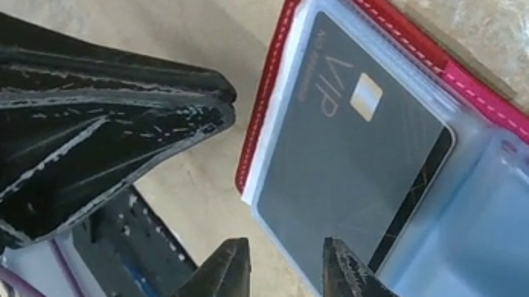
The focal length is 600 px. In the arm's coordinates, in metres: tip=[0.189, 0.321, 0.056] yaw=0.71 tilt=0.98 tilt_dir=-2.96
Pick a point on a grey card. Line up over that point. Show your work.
Grey card: pixel (359, 151)
Going straight down, the gripper lands at: (374, 213)
Offset right in the image ≈ -0.006 m
Offset up in the image ≈ 0.017 m
Image right, in the arm's axes = (cos(yaw), sin(yaw)) = (cos(0.71), sin(0.71)) = (0.758, 0.652)
Image up, in the arm's axes = (-sin(yaw), cos(yaw)) = (-0.652, 0.758)
Move = offset right * image right + offset up * image up = -0.006 * (0.758, 0.652) + 0.017 * (-0.652, 0.758) = (-0.016, 0.009) m
Target = tip + move = (0.189, 0.321) + (-0.016, 0.009) = (0.173, 0.330) m
Length of the move = sqrt((-0.016)^2 + 0.009^2) = 0.018 m
Lined up before moving (within 0.02 m)? 0.018 < 0.02, so yes
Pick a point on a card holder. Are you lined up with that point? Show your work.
Card holder: pixel (522, 250)
Going straight down, the gripper lands at: (374, 213)
Offset right in the image ≈ 0.043 m
Offset up in the image ≈ 0.009 m, ignoring height (the point only appears below the landing spot because of the viewpoint)
Image right, in the arm's axes = (cos(yaw), sin(yaw)) = (cos(0.71), sin(0.71)) = (0.758, 0.652)
Image up, in the arm's axes = (-sin(yaw), cos(yaw)) = (-0.652, 0.758)
Move = offset right * image right + offset up * image up = 0.043 * (0.758, 0.652) + 0.009 * (-0.652, 0.758) = (0.027, 0.035) m
Target = tip + move = (0.189, 0.321) + (0.027, 0.035) = (0.216, 0.356) m
Length of the move = sqrt(0.027^2 + 0.035^2) = 0.044 m
Lined up (within 0.02 m)? 0.044 >= 0.02, so no
